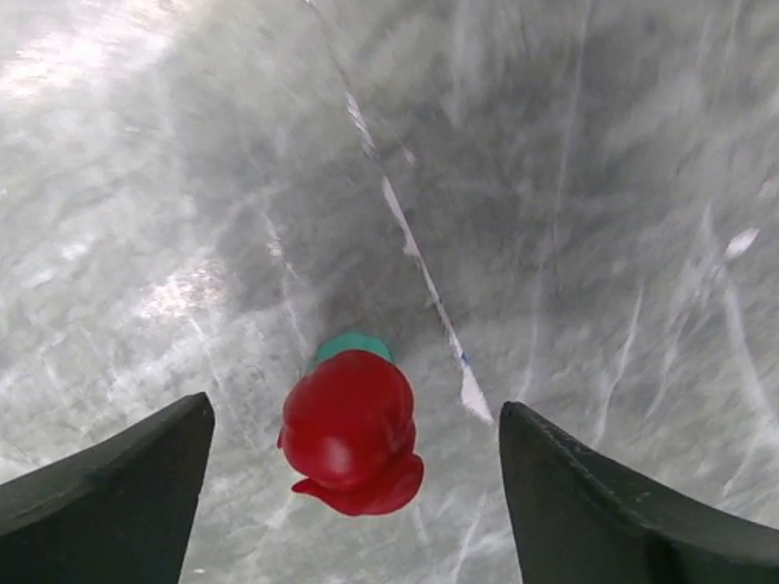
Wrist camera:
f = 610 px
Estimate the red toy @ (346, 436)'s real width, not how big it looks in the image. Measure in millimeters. 34
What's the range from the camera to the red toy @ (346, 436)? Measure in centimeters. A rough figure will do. 14
